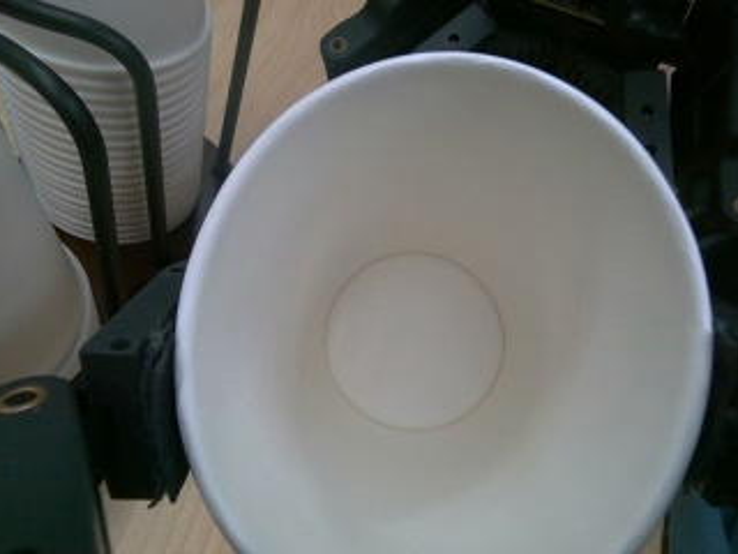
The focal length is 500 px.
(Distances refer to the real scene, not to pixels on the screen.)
Going straight from point 644,532 to point 681,499 covers 24.2 cm.
Point 644,532 is at a depth of 6.2 cm.
The z-distance from the camera to point 171,229 is 24.1 cm.
Seen from the camera, point 183,243 lies at a depth of 24.1 cm.
The depth of point 121,467 is 6.3 cm.
As far as I can tell, point 208,38 is 18.0 cm from the camera.
Seen from the camera, point 681,499 lies at a depth of 25.4 cm.
